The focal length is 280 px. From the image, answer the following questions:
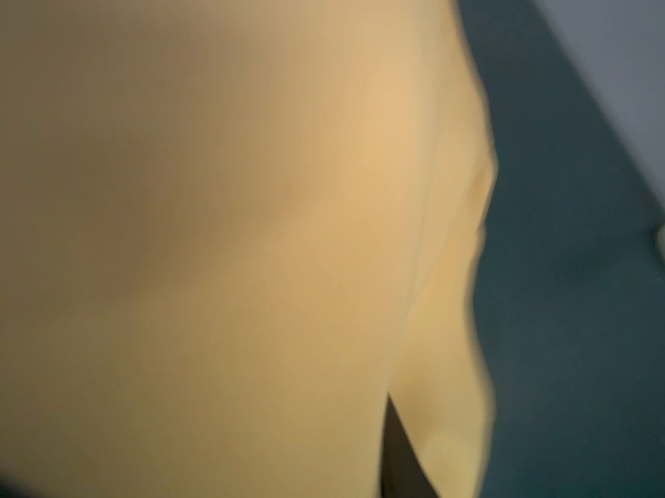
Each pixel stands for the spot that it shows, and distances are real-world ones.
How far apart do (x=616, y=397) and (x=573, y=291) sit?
7.8cm

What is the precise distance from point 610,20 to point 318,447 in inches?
23.92

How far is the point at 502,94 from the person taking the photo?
0.932 feet

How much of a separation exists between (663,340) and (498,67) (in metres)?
0.305

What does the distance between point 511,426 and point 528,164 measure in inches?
8.56

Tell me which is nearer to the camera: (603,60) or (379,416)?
(379,416)

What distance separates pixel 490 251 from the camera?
206 mm

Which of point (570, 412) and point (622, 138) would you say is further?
point (622, 138)

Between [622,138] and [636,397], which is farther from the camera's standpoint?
[622,138]

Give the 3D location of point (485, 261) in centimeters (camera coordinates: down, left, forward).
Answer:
(0.9, -11.4, 20.1)

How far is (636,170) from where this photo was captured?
0.344 metres

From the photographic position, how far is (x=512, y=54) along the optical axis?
322mm

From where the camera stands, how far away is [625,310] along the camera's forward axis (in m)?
0.240

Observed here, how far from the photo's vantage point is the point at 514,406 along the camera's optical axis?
0.172 meters

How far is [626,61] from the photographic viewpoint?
36.0 cm

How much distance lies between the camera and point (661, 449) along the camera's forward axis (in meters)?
0.203

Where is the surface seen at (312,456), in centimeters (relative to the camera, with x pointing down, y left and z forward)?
(4.4, 0.4, 6.6)
